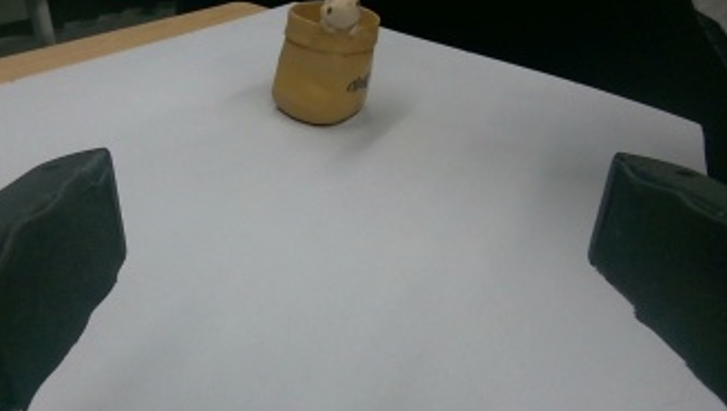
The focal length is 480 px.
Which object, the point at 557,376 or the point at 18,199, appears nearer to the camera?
the point at 18,199

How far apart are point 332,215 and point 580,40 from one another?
623 millimetres

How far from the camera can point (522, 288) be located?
272 mm

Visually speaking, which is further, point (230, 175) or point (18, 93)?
point (18, 93)

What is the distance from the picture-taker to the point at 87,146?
1.007 feet

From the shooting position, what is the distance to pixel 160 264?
0.238 metres

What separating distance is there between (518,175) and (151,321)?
274mm

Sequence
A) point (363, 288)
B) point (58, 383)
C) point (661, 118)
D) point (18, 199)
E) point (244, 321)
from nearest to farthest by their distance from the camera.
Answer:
point (18, 199), point (58, 383), point (244, 321), point (363, 288), point (661, 118)

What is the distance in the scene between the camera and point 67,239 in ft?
0.207

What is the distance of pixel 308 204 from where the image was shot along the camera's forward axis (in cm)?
29.9

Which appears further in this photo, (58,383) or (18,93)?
(18,93)

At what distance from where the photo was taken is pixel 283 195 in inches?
11.87

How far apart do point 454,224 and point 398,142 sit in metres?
0.100

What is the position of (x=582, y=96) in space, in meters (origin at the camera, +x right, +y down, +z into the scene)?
(0.230, -0.117, 0.525)

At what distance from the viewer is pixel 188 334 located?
0.209m

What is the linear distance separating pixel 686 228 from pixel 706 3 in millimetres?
311

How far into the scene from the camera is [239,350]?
0.208m

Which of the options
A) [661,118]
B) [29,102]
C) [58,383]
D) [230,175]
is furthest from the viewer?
[661,118]

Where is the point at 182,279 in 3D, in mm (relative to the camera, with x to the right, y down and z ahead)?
(-91, 37, 233)

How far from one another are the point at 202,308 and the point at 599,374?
0.616 feet

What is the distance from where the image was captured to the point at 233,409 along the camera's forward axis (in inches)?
7.36

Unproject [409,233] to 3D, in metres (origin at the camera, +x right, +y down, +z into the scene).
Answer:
(0.027, 0.016, 0.294)

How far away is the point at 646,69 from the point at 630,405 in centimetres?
62.8
